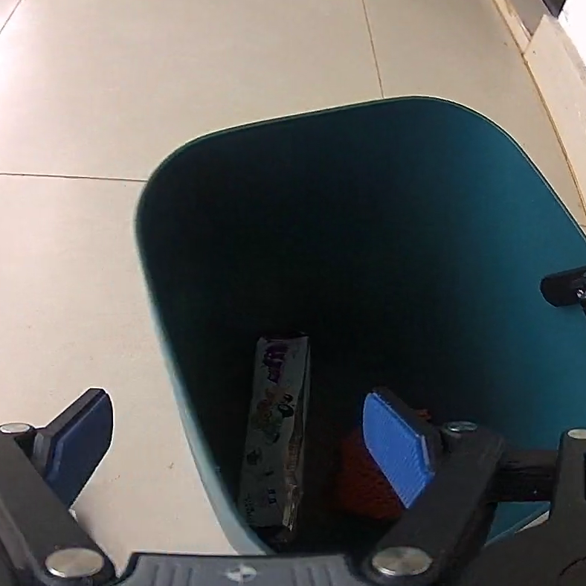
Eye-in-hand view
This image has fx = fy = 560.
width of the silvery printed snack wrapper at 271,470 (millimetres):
43
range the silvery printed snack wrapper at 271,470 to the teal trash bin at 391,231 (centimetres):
18.8
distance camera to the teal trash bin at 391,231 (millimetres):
362
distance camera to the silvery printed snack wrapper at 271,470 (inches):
15.0
